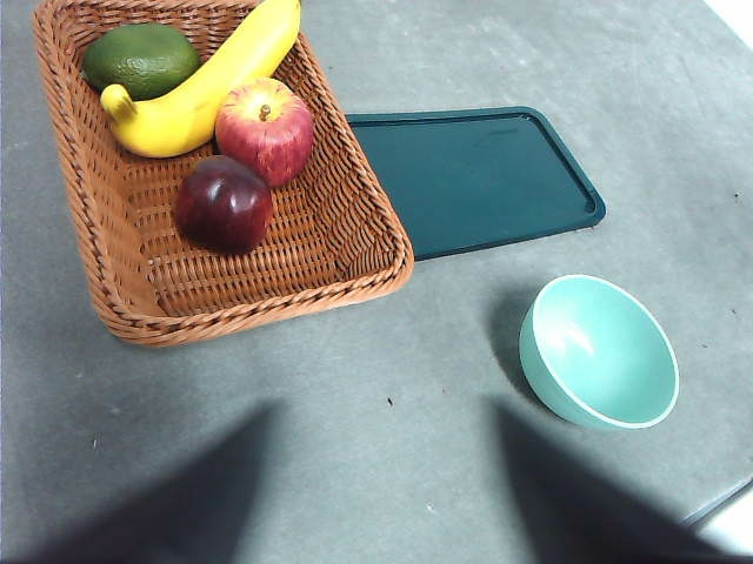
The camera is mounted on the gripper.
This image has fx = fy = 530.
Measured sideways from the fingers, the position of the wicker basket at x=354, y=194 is 0.024 metres left.
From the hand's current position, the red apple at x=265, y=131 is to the left.
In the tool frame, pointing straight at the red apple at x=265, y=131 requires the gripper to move up.
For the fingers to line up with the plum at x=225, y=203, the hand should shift 0.101 metres left.
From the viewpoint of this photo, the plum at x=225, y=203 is 0.333 metres away.
